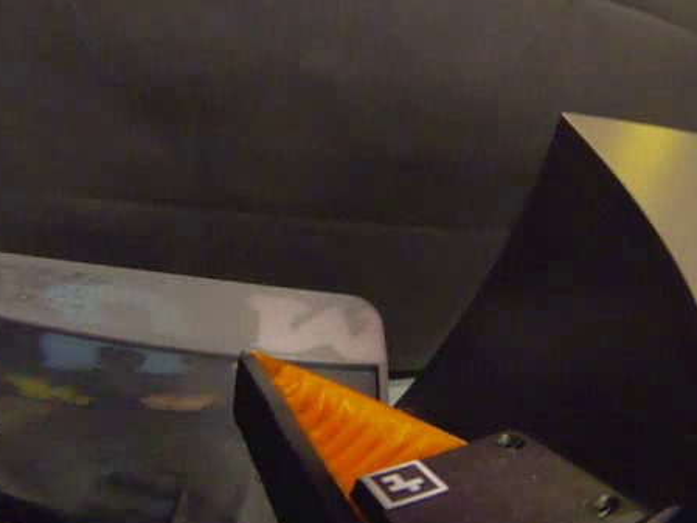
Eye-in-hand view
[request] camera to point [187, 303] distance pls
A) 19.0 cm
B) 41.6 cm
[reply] B
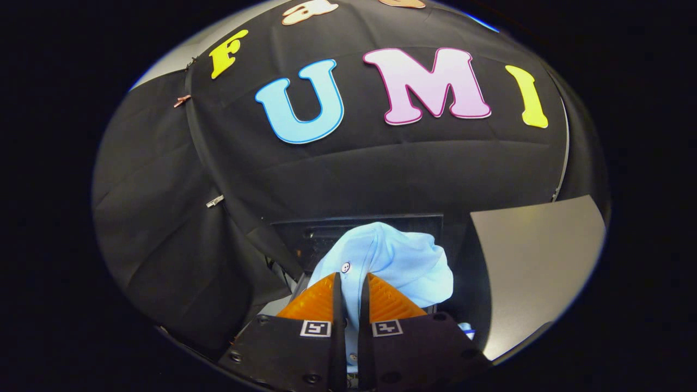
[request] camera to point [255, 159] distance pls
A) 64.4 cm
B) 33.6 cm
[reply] A
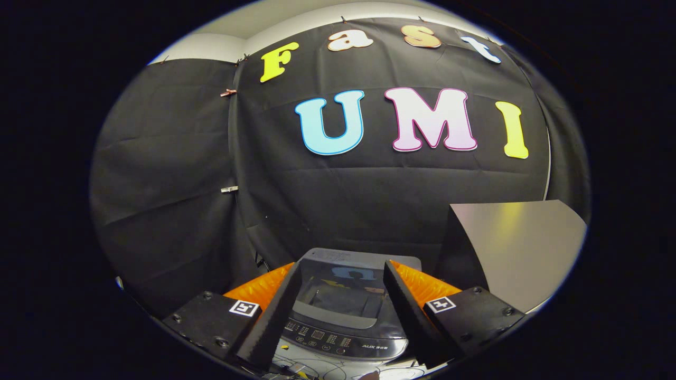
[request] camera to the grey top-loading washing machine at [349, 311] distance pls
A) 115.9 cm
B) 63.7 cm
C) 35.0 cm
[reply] C
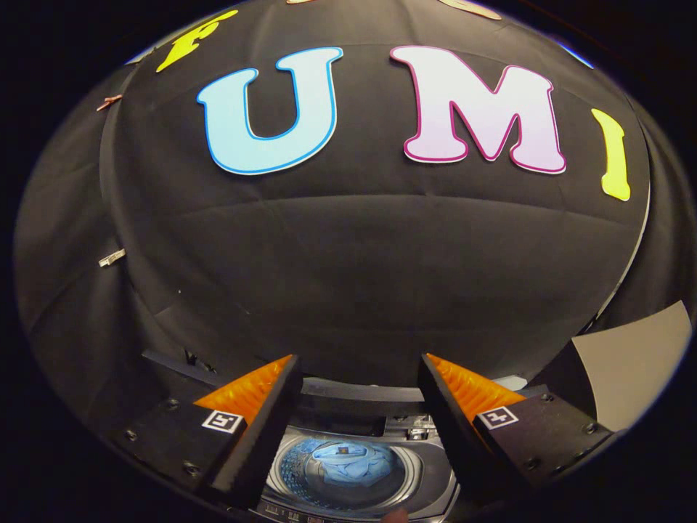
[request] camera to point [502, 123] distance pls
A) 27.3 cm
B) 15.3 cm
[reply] A
